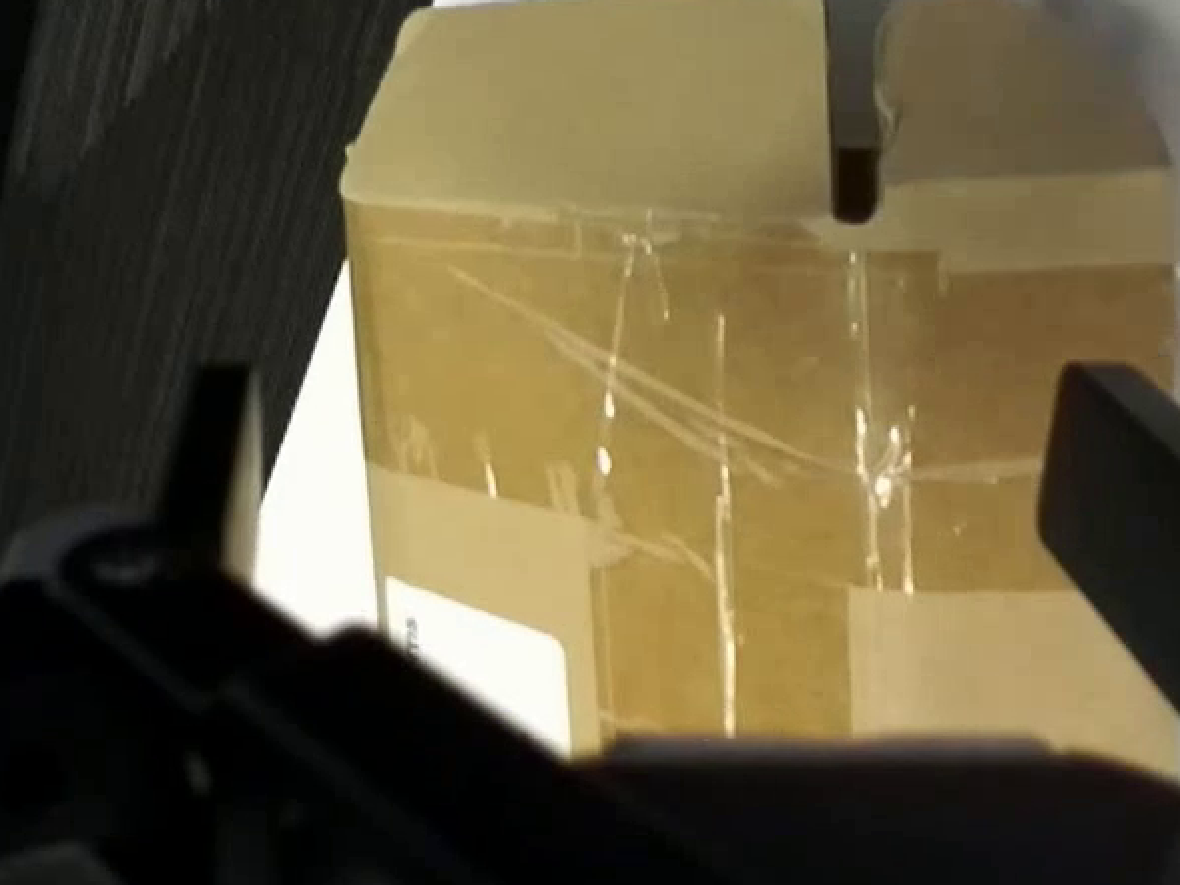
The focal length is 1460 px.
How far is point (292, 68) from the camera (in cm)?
140.6
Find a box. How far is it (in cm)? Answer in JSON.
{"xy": [762, 387], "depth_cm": 21.4}
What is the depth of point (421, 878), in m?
0.080
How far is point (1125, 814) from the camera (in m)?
0.090
